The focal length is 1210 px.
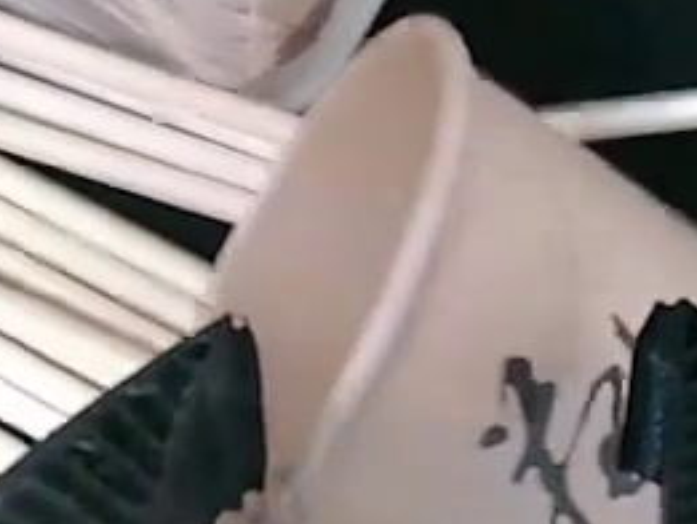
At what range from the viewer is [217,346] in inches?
5.09

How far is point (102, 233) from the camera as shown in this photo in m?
0.189

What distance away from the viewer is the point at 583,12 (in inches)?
7.95

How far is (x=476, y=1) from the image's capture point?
20.1cm

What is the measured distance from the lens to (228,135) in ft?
0.617

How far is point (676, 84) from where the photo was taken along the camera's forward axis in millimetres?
203

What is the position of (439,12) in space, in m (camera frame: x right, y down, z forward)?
(0.015, -0.042, 0.200)

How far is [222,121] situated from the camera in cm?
18.7

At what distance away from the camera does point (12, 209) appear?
0.189 m

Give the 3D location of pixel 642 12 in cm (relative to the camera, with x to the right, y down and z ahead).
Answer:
(5.0, -4.2, 20.3)

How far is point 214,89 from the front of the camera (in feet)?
0.609

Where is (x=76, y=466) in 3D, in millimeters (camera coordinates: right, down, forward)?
(-24, 18, 109)
